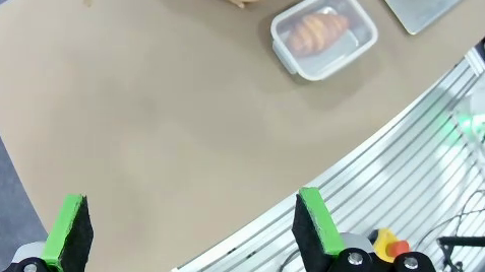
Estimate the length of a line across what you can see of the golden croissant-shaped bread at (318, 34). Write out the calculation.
Real size ≈ 7.1 cm
Edges: (302, 17), (329, 45)
Apparent size = √((329 − 302)² + (45 − 17)²) = 39 px
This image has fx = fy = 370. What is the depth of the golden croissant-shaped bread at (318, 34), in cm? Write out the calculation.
Distance from the camera = focal length × real size ÷ apparent size = 370 × 7.1 ÷ 39 = 67.4 cm
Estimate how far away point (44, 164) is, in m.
0.598
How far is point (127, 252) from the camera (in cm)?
56.8
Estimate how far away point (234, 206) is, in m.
0.593
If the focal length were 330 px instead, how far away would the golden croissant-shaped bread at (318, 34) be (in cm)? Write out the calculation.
Distance from the camera = focal length × real size ÷ apparent size = 330 × 7.1 ÷ 39 = 60.1 cm
